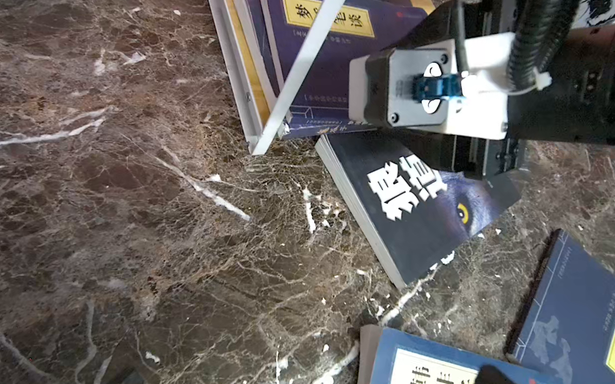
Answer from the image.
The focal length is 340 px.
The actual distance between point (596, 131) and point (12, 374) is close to 32.6 cm.
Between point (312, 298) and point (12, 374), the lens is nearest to point (12, 374).
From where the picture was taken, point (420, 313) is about 29.0 cm away.
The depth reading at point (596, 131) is 16.7 cm.
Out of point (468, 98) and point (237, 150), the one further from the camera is point (237, 150).
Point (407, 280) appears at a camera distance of 28.0 cm.
